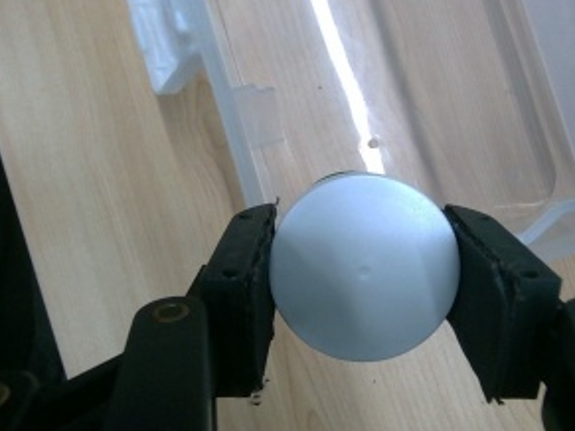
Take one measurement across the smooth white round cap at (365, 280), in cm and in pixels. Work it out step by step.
Real span ≈ 3.9 cm
Opposite edges: (365, 174), (365, 360)
Span in the image = 360 - 174 = 186 px
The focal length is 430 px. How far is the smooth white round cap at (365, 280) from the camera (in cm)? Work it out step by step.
Distance = focal length · real span / span in the image = 430 · 3.9 / 186 = 9.0 cm
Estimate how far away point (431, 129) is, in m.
0.271
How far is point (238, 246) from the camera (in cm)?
8.4
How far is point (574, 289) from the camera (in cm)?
27.0
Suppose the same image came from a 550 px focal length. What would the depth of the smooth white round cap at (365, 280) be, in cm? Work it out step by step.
Distance = focal length · real span / span in the image = 550 · 3.9 / 186 = 11.5 cm
